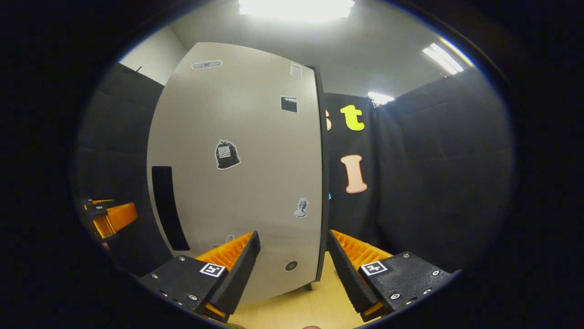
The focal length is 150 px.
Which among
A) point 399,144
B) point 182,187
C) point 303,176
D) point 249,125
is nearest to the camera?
point 182,187

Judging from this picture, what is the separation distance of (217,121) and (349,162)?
0.97 meters

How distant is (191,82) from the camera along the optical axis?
0.16 m

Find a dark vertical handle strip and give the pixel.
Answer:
[168, 205]

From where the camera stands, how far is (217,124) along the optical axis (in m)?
0.20

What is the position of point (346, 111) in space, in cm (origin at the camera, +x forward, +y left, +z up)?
(118.5, -49.6, 58.8)

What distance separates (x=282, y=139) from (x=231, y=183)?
0.440ft

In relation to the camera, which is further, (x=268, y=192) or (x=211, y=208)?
(x=268, y=192)

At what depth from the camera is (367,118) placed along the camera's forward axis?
3.821ft

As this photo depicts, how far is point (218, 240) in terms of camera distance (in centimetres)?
18.9

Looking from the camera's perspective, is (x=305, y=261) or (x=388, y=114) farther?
(x=388, y=114)

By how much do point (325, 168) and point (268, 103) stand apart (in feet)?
0.69

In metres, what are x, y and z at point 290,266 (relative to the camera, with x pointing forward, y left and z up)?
(0.283, 0.003, -0.276)

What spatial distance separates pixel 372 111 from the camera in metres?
1.20

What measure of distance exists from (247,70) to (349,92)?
5.209 ft

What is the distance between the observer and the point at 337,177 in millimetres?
972

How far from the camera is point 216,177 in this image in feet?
0.65

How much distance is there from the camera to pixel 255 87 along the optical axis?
0.24 m
